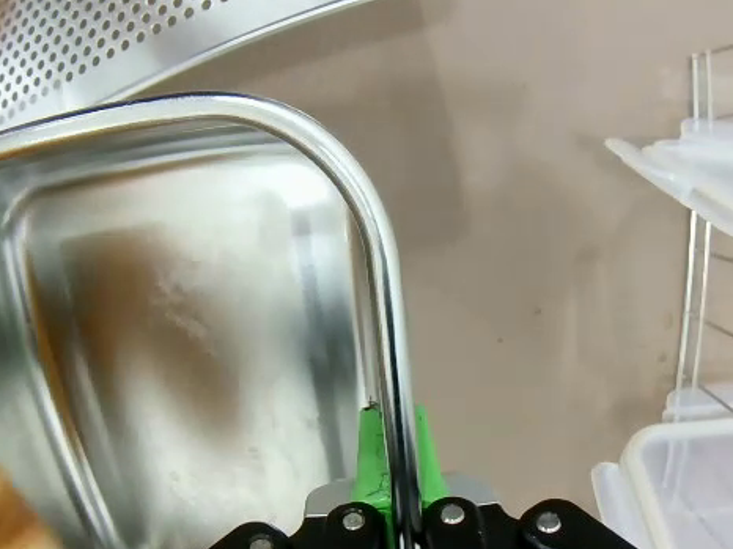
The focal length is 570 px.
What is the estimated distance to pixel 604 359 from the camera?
301 millimetres

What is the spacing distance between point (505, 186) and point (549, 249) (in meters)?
0.04

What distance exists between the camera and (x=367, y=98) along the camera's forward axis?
30.1cm

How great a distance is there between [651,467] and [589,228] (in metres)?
0.15

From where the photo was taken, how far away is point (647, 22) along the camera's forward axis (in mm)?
276

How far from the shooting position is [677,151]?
0.28 m

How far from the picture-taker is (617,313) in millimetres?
297

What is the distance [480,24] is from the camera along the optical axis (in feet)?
0.95

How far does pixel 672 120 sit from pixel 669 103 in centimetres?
1.0

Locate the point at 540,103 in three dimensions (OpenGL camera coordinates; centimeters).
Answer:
(9.2, 9.4, -29.0)

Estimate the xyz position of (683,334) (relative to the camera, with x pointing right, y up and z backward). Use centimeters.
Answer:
(18.2, -3.2, -29.3)

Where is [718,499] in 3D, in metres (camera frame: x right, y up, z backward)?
(0.226, -0.144, -0.300)

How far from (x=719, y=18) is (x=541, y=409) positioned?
25.9 cm

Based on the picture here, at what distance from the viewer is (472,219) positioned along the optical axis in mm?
301

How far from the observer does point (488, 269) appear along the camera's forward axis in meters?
0.30

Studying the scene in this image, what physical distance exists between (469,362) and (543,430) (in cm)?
6.0

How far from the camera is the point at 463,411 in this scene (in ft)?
1.03

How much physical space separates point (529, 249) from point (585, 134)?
0.07 meters
